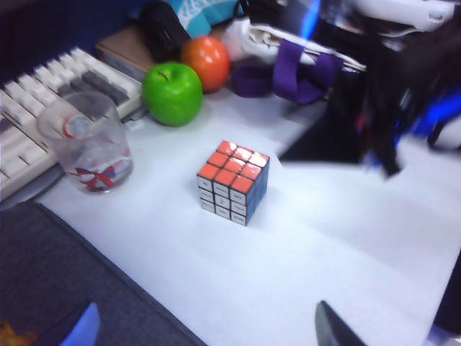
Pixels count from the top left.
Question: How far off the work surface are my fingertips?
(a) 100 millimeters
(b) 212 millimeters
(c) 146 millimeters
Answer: (b) 212 millimeters

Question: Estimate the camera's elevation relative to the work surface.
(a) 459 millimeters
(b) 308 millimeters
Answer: (b) 308 millimeters

